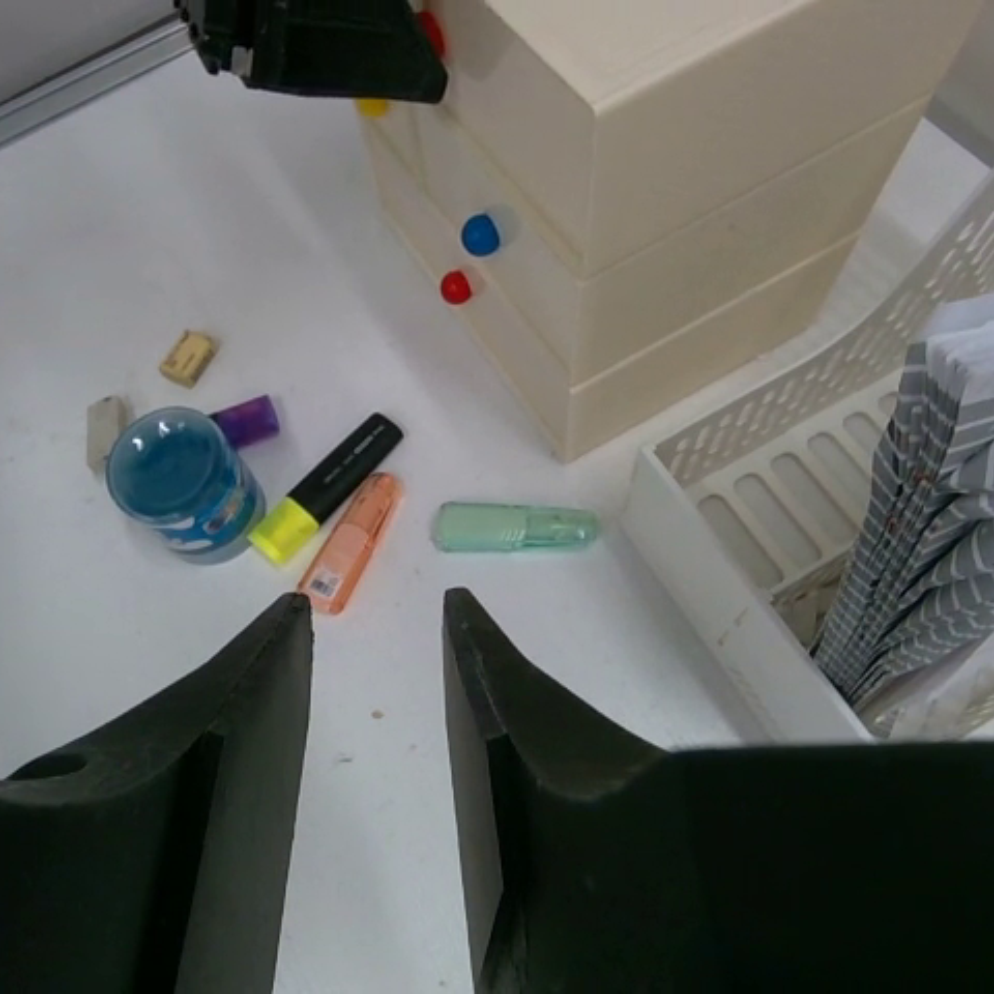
Tell me the width of the blue bottle seen at (179, 477) in the real world.
~5.5 centimetres
What's the physical length of the blue bottle seen at (179, 477)?
~9.1 centimetres
